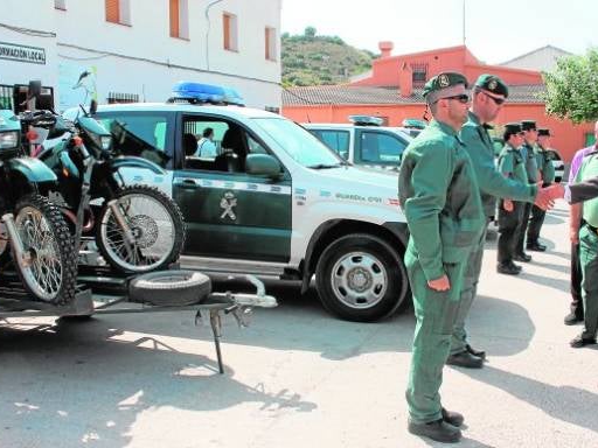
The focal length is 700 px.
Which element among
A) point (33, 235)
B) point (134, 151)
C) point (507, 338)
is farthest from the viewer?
point (134, 151)

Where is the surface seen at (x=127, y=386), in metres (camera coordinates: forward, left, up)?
(4.59, 1.12, -1.06)

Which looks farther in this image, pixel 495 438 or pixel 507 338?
pixel 507 338

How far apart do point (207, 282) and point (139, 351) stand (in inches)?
39.9

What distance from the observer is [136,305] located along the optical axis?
4.75 metres

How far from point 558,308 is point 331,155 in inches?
105

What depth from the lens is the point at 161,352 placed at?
5278mm

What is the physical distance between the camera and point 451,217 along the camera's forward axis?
12.2 ft

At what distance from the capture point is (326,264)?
613cm

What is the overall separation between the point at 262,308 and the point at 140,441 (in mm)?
2940

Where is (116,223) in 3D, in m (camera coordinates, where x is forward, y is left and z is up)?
(5.44, 1.41, 0.00)

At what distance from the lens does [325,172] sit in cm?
632

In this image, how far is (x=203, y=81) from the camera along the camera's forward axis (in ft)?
66.7

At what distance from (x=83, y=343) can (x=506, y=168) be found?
5.45 metres

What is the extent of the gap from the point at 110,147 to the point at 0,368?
1814mm

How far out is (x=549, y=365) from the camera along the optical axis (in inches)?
198

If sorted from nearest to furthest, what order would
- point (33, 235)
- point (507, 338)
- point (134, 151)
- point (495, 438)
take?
point (495, 438) → point (33, 235) → point (507, 338) → point (134, 151)

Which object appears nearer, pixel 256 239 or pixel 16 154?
pixel 16 154

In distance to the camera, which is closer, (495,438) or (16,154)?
(495,438)

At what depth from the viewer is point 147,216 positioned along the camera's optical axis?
5.44 metres

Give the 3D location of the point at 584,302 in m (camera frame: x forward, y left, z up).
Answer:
(5.56, -2.27, -0.63)

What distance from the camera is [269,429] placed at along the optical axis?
13.0 feet

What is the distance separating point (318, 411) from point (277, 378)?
60 cm
